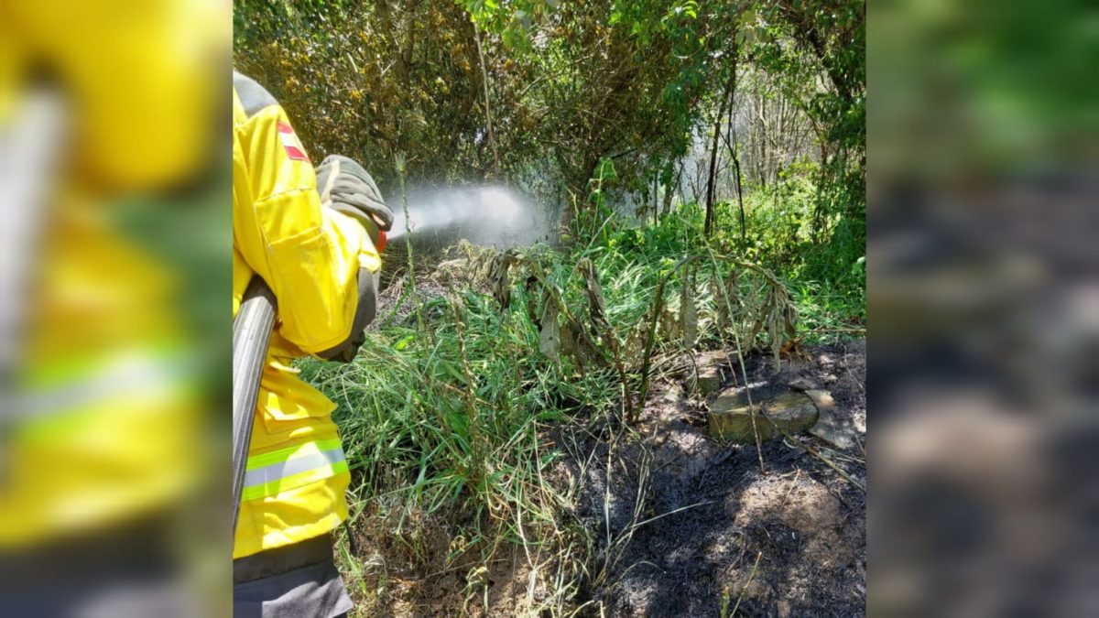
Euclidean distance the firefighter at [308, 322] to point [279, 439]: 25 cm
distance between the rock at [765, 416] and point [648, 389]: 47 cm
the firefighter camera depth: 140 cm
